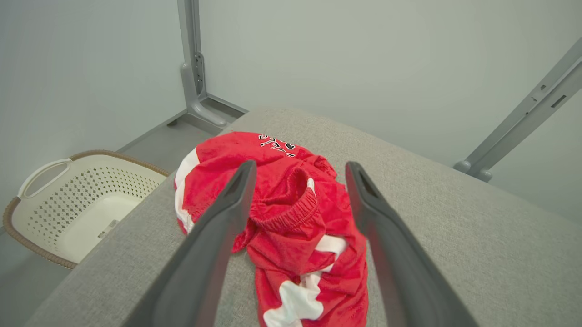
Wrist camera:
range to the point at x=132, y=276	0.198 meters.
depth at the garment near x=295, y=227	0.189 meters.
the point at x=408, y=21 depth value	0.522 meters.
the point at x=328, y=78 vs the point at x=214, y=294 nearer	The point at x=214, y=294.
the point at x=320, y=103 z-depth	0.739 meters.
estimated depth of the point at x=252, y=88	0.813 meters.
